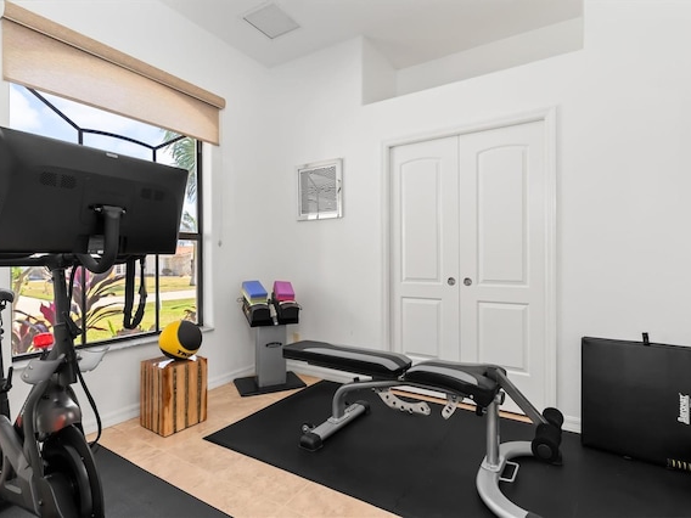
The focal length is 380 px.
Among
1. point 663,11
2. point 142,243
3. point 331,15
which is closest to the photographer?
point 142,243

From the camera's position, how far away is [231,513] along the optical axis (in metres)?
1.82

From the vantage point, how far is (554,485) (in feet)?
6.44

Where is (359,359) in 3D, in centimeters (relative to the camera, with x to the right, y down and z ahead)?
(9, 61, 233)

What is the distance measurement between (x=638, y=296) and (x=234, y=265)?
327 centimetres

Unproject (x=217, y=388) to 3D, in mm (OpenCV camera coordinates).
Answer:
(-1171, 1185, 3515)

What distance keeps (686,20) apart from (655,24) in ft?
0.50

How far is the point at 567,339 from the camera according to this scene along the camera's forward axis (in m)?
2.66

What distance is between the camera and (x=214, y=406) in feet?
10.1

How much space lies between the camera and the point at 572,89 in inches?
104

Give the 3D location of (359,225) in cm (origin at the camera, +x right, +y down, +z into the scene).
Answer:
(14, -32, 363)

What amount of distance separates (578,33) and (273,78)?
9.69ft

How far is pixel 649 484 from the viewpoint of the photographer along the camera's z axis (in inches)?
77.3

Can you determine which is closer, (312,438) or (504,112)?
(312,438)

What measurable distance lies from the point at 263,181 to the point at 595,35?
9.99 feet

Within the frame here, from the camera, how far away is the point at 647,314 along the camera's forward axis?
238cm

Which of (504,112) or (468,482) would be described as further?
(504,112)

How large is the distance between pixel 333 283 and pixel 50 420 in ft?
8.63

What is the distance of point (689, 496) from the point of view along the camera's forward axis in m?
1.86

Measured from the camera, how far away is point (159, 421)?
2.60 meters

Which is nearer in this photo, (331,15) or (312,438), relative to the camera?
(312,438)

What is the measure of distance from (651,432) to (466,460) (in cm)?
107

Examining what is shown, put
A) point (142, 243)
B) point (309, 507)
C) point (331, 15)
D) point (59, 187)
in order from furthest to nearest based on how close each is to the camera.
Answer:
point (331, 15)
point (309, 507)
point (142, 243)
point (59, 187)
